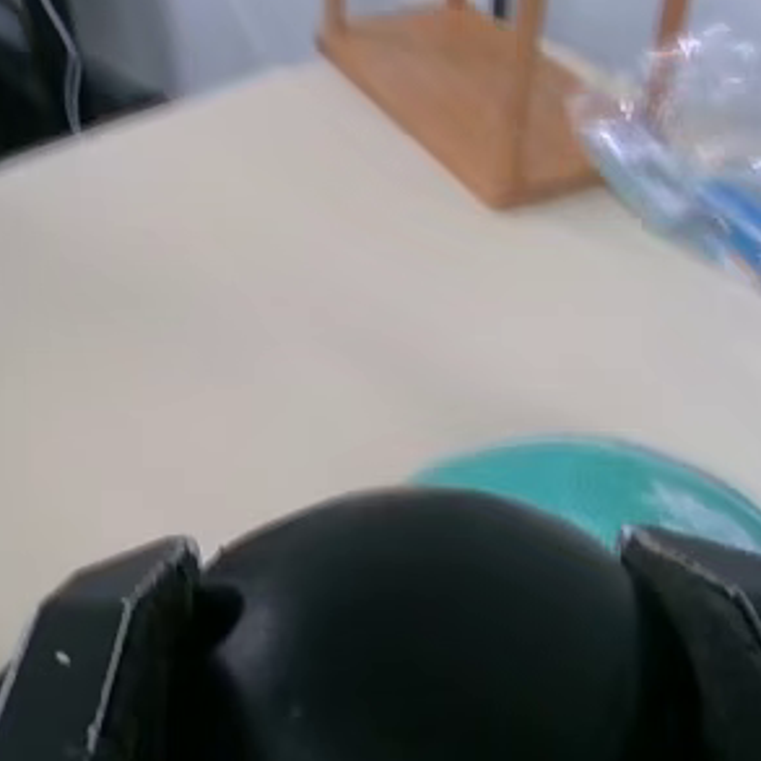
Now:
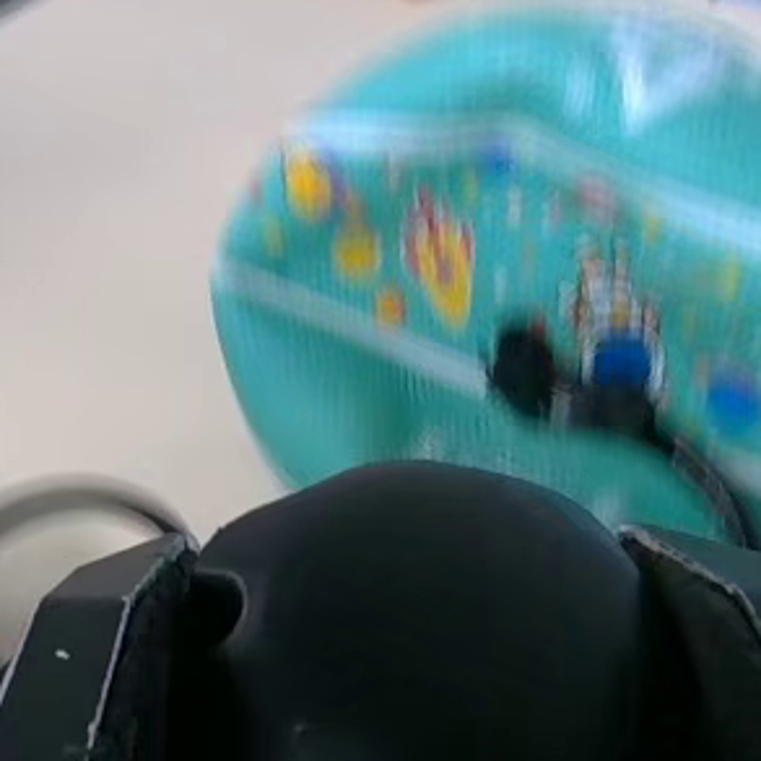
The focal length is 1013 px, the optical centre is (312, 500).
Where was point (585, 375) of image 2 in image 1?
hidden
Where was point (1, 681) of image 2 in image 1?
on the gripper
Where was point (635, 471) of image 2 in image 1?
out of view
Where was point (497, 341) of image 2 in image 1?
hidden
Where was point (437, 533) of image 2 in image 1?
on the gripper
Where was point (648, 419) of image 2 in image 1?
out of view
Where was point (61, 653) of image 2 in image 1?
on the gripper
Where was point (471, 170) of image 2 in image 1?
hidden
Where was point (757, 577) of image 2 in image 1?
on the gripper
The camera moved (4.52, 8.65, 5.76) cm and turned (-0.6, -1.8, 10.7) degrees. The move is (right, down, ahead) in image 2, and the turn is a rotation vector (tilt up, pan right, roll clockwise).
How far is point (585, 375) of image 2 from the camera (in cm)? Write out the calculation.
Match in image 1: hidden, so can't triangulate
Depth ≈ 23.5 cm
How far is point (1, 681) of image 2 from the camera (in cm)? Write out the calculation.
Match in image 1: it moves with the camera, so can't triangulate
Depth ≈ 6.8 cm
